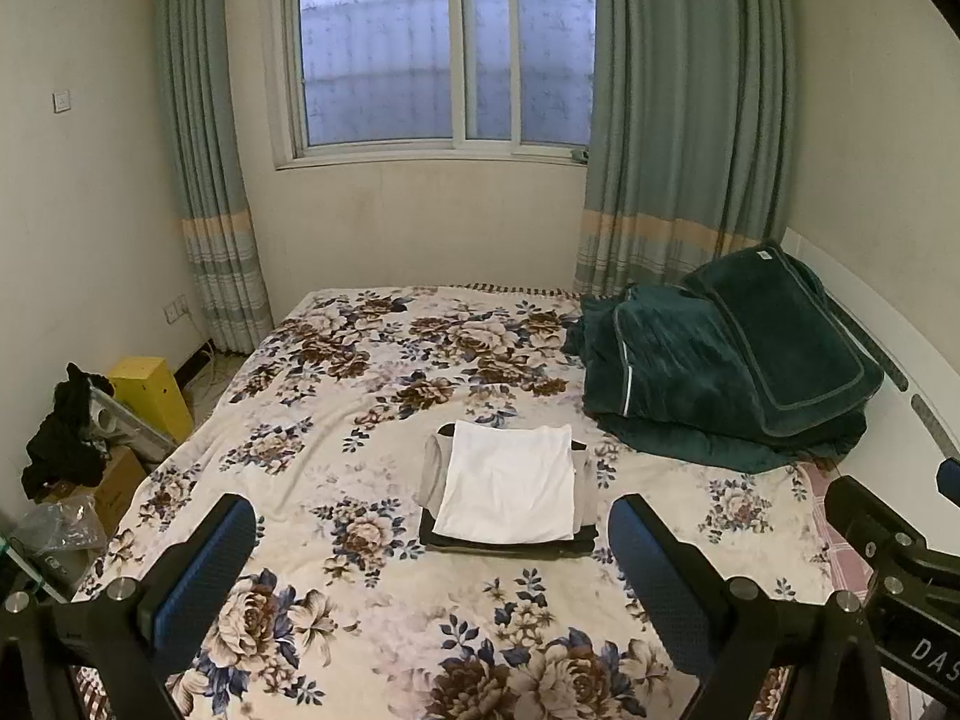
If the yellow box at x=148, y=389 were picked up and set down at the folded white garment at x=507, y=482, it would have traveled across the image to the right.
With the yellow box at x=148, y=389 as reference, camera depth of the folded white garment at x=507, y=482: closer.
